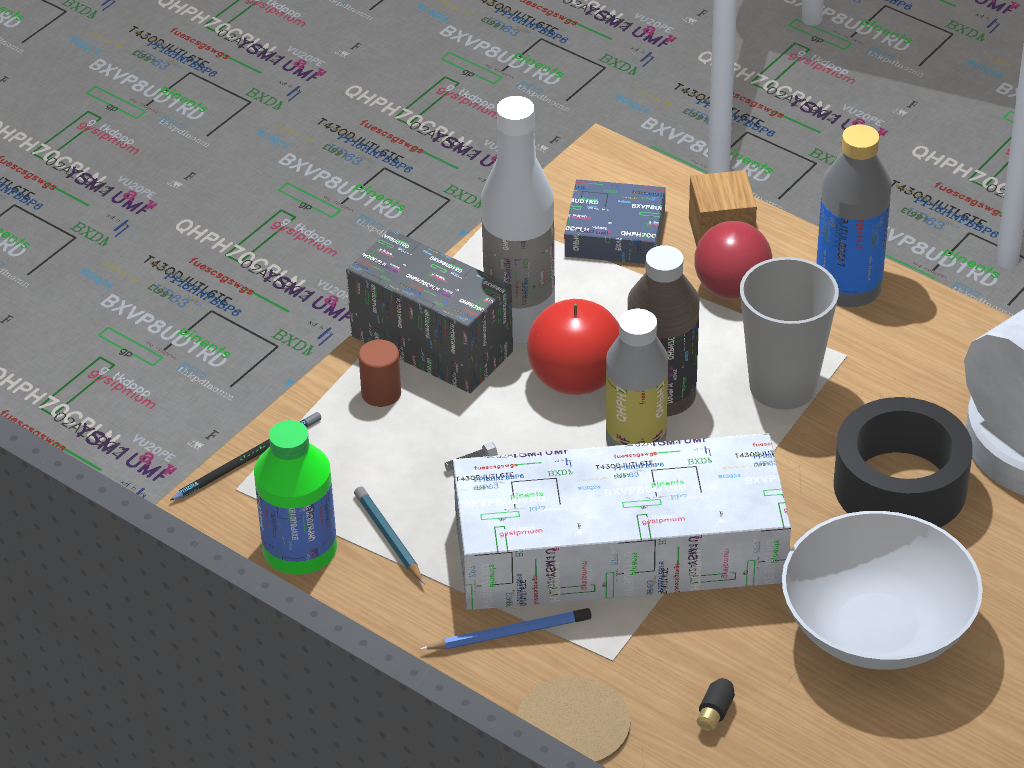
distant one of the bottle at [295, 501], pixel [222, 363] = pixel [222, 363]
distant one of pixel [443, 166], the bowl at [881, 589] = pixel [443, 166]
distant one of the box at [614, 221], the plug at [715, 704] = box
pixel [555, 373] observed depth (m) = 2.42
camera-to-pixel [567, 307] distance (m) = 2.43
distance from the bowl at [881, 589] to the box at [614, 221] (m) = 0.46
